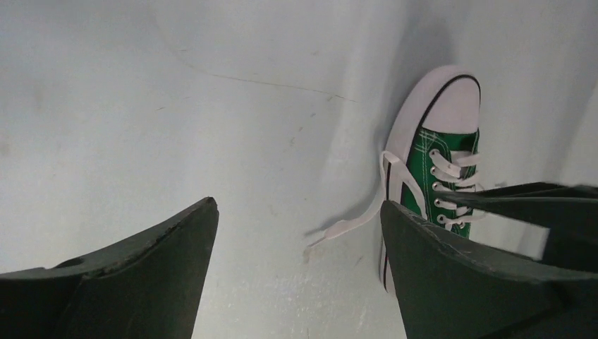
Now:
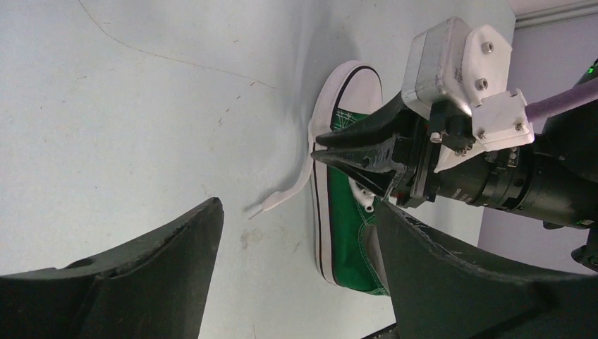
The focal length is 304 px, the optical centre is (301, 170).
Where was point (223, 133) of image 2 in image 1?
[293, 153]
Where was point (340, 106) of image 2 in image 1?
[425, 125]
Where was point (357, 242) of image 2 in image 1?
hidden
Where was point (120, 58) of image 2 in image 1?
[195, 86]
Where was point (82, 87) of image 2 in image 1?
[160, 118]
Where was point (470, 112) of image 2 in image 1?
out of view
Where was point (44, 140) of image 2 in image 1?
[128, 171]
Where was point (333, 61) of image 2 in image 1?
[425, 63]
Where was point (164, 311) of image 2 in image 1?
on the gripper
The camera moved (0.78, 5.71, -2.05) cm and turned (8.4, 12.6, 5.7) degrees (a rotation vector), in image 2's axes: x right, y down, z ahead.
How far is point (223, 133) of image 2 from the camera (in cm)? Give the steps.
In image 1: (293, 153)
Lens distortion: small
Without the rotation = (293, 153) rotated by (-8.4, -12.6, -5.7) degrees = (225, 202)
Parallax in y = 202 - 133 = 69 px
Pixels from centre = 202 - 170 = 32 px
Depth = (focal length * move down - pixels from centre * move ahead) / parallax = (304 * 5.71 - 32 * (-2.05)) / 69 = (1735.84 - (-65.6)) / 69 = 1801.44 / 69 = 26.1 cm
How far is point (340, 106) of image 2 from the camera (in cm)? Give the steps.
In image 1: (425, 125)
Lens distortion: small
Without the rotation = (425, 125) rotated by (-8.4, -12.6, -5.7) degrees = (349, 163)
Parallax in y = 163 - 106 = 57 px
Pixels from centre = 163 - 170 = -7 px
Depth = (focal length * move down - pixels from centre * move ahead) / parallax = (304 * 5.71 - (-7) * (-2.05)) / 57 = (1735.84 - 14.35) / 57 = 1721.49 / 57 = 30.2 cm
